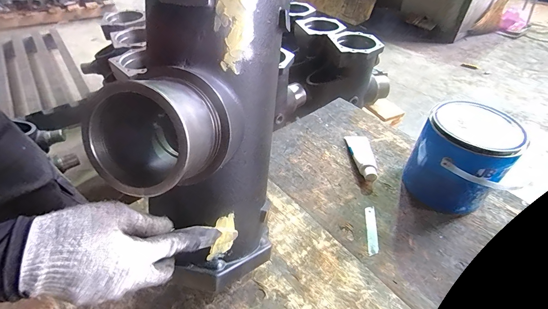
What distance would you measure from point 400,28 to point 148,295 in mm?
2684

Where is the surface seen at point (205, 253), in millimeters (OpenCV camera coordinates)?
(-88, 128, 372)

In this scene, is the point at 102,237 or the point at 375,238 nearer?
the point at 102,237

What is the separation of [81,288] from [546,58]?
2.65 m

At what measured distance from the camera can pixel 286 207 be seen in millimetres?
564

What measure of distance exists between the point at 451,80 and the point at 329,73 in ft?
3.84

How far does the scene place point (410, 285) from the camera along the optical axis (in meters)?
0.45

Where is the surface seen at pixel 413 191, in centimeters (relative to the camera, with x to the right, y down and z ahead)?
(28.2, 7.5, 58.3)

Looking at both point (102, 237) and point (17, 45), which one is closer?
point (102, 237)

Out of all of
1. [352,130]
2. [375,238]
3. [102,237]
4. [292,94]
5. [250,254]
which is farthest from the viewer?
[292,94]

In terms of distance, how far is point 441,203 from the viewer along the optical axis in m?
0.55

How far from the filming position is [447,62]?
77.88 inches

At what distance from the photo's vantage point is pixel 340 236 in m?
0.51

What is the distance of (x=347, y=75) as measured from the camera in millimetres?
1058

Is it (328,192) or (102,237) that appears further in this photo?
(328,192)

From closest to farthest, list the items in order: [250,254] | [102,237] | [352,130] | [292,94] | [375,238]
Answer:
[102,237]
[250,254]
[375,238]
[352,130]
[292,94]

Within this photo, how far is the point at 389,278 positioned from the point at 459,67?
6.403 feet

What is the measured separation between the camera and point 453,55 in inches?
80.52

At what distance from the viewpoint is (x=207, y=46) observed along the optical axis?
0.985ft

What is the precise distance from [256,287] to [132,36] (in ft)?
3.60

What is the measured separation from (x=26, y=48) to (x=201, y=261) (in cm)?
252.0

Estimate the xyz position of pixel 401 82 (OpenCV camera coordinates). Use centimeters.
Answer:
(81.7, -46.0, 184.3)

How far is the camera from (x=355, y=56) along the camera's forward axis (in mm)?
1017
